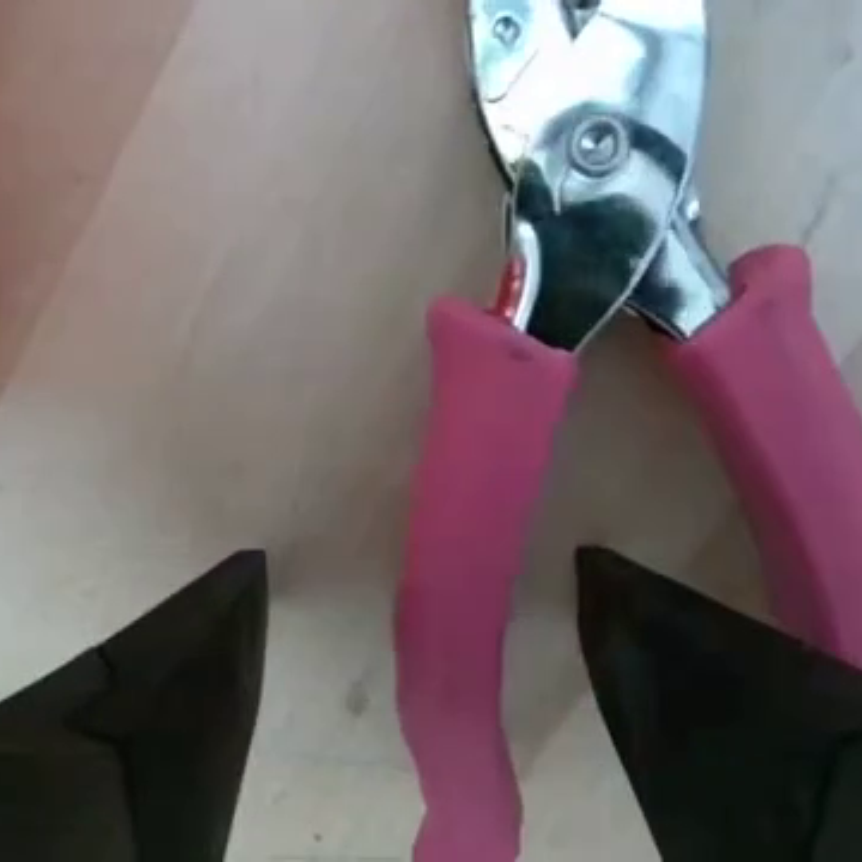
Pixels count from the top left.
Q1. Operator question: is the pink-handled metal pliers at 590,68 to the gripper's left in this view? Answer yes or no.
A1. no

